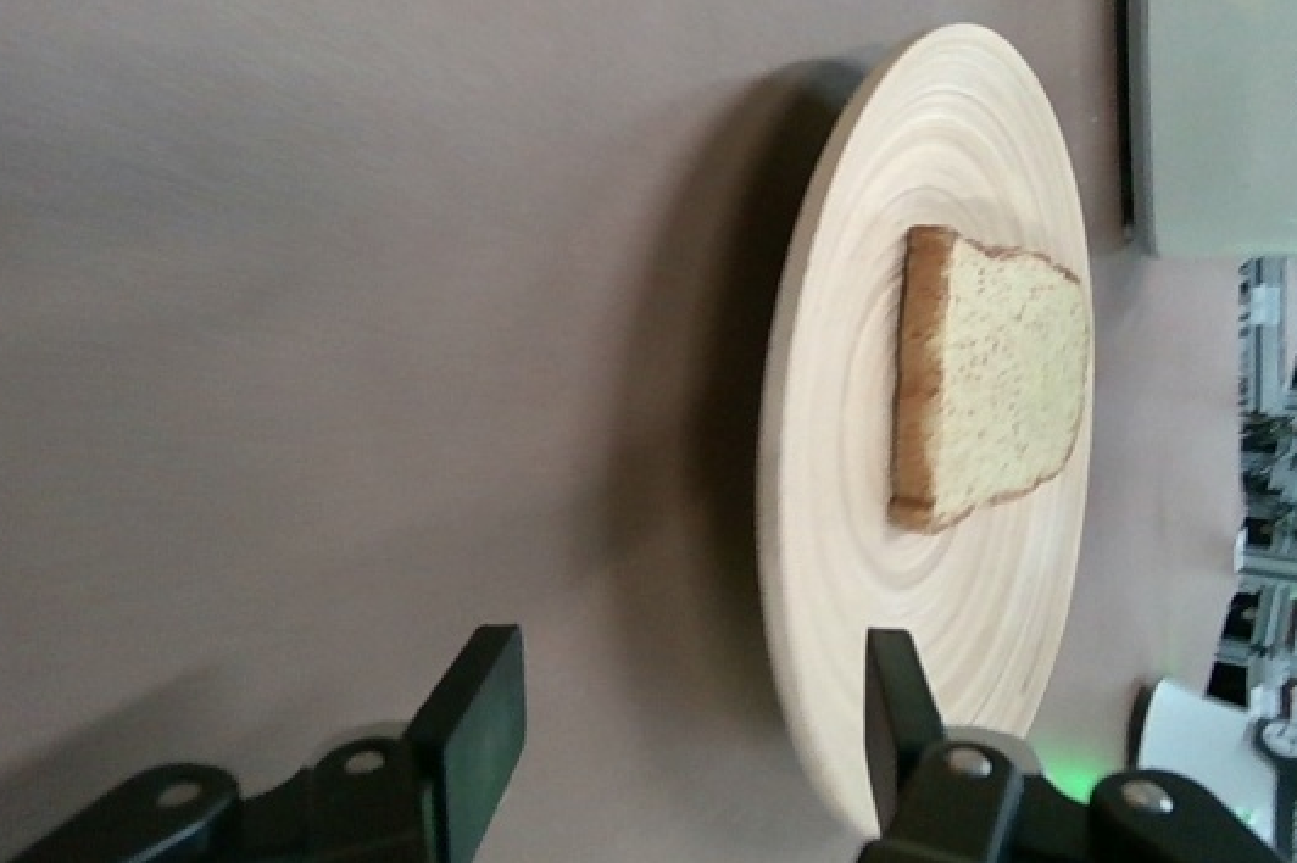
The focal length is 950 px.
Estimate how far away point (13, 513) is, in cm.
14.2
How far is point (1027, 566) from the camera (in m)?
0.467
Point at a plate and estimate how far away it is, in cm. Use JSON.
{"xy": [820, 488], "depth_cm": 31.1}
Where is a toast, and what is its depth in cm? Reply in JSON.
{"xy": [991, 376], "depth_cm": 38.9}
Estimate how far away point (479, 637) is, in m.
0.151
